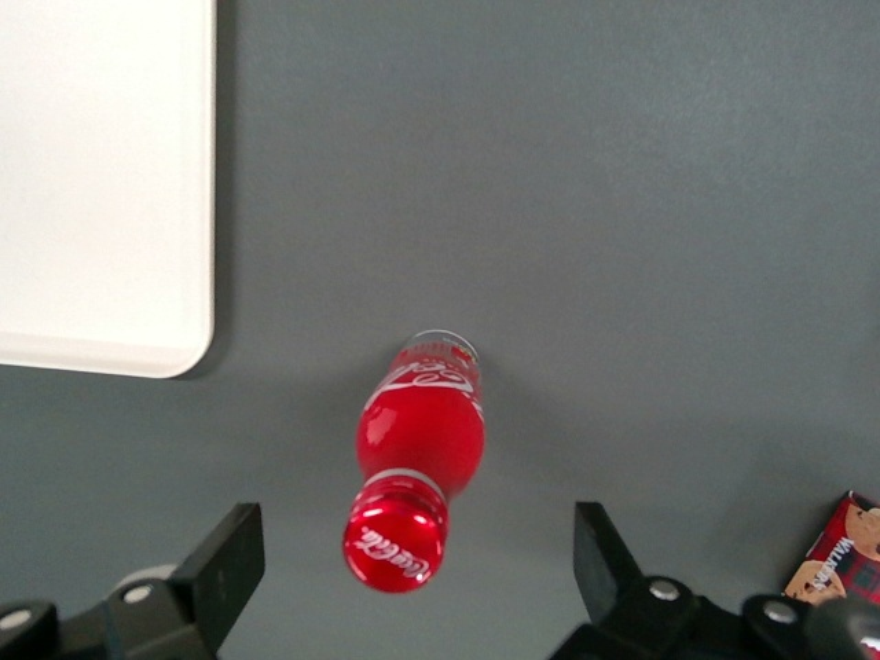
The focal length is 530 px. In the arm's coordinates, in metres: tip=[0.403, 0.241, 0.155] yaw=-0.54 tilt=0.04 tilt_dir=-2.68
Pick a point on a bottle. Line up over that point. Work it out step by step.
Bottle: pixel (420, 429)
Going straight down, the gripper lands at: (413, 512)
Error right in the picture ≈ 0.000 m
Error up in the picture ≈ 0.010 m
Picture right, in the arm's axes = (cos(yaw), sin(yaw)) = (cos(-0.54), sin(-0.54)) = (0.858, -0.514)
Picture up, in the arm's axes = (-sin(yaw), cos(yaw)) = (0.514, 0.858)
Move = error right × picture right + error up × picture up = 0.000 × (0.858, -0.514) + 0.010 × (0.514, 0.858) = (0.005, 0.009) m
Goal = tip + move = (0.403, 0.241) + (0.005, 0.009) = (0.408, 0.250) m
Distance to move = √(0.005² + 0.009²) = 0.010 m
Already lined up (within 0.02 m)? 0.010 < 0.02, so yes
